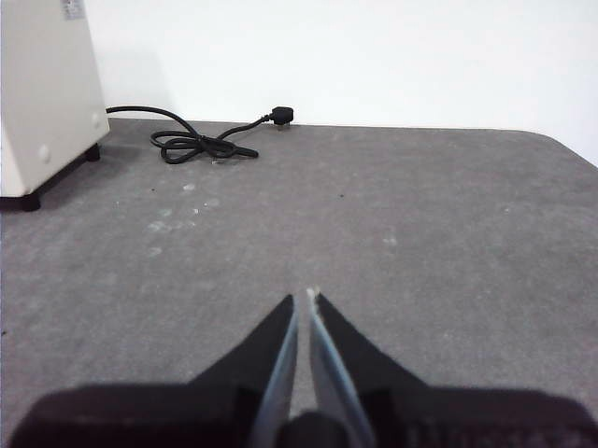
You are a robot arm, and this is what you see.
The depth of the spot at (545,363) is 0.29 metres.
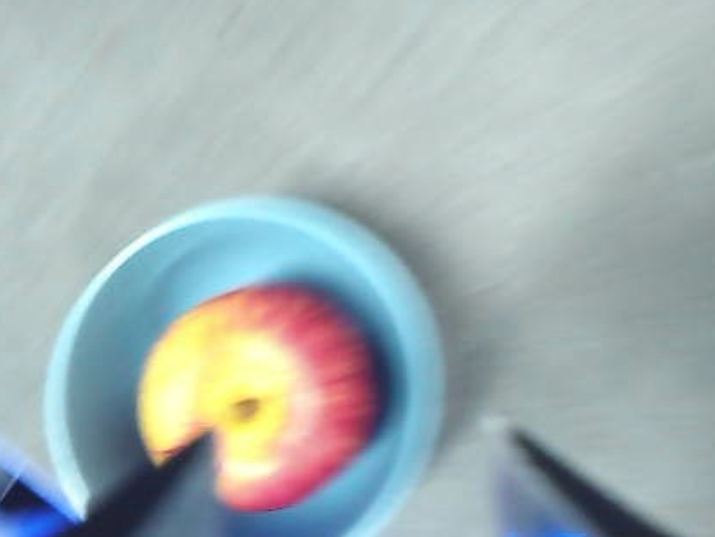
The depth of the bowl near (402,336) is 0.27 metres.
